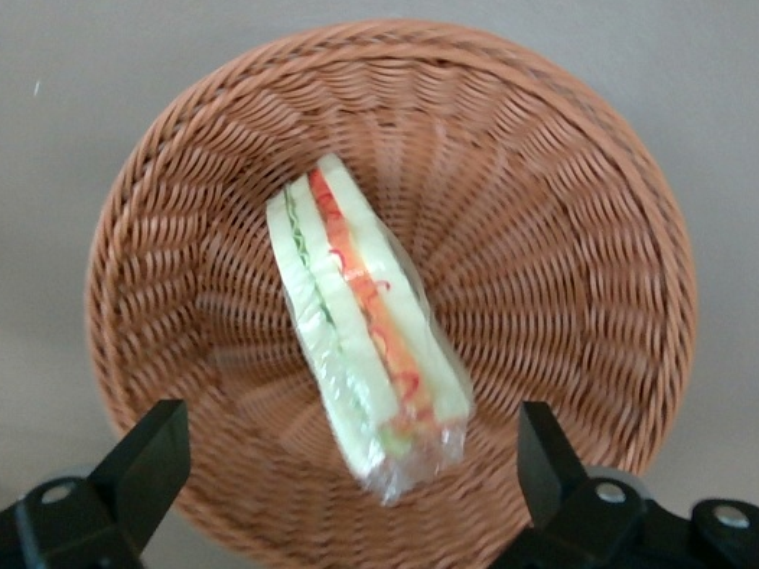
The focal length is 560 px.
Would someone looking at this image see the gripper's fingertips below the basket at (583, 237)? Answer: yes
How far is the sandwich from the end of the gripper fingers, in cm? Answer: 6.0 cm
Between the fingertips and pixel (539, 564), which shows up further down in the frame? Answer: pixel (539, 564)
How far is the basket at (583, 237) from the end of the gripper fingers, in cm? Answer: 17.3 cm
